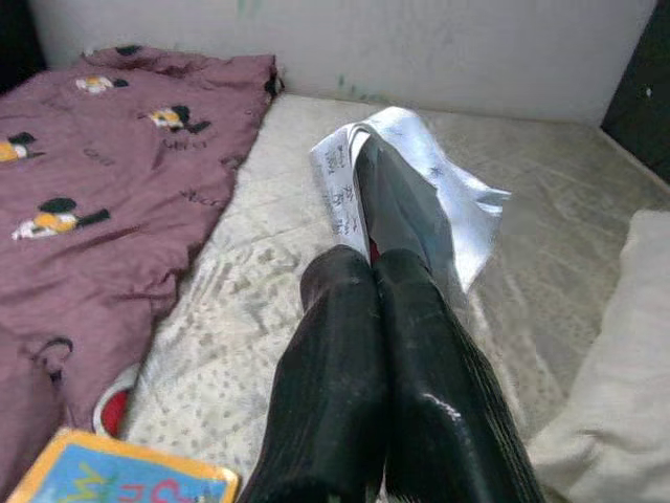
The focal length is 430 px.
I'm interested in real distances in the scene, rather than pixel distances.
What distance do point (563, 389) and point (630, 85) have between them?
1.02 meters

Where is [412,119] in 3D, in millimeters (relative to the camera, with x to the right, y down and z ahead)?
(23, -37, 126)

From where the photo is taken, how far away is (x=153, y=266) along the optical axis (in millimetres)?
608

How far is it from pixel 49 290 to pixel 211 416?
291 mm

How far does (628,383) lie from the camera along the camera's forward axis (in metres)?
0.41

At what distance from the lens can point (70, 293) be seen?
21.84 inches

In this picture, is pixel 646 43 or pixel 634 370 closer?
pixel 634 370

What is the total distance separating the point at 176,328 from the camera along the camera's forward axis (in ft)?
1.82

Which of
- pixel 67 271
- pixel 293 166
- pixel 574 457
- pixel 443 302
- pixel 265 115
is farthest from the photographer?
pixel 265 115

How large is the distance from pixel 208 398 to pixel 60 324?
20.5 cm

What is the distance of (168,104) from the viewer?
1.11 meters

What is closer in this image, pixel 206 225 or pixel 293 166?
pixel 206 225

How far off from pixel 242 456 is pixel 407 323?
1.397 ft

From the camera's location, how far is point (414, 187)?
12.7 centimetres

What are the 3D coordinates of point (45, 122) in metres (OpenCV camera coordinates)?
(-0.666, -0.283, 0.980)

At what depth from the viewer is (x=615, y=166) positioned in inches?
41.65

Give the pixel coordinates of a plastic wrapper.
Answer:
[419, 200]

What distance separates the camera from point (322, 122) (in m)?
1.16
